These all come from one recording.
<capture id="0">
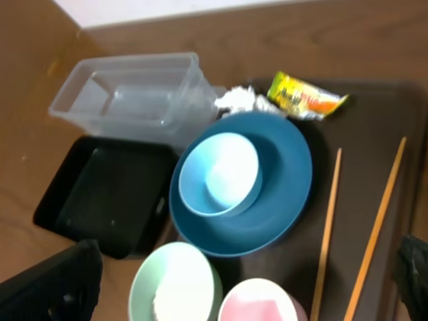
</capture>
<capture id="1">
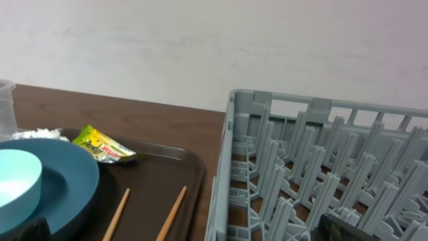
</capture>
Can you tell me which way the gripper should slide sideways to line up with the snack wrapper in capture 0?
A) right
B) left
A
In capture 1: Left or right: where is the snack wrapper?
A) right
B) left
B
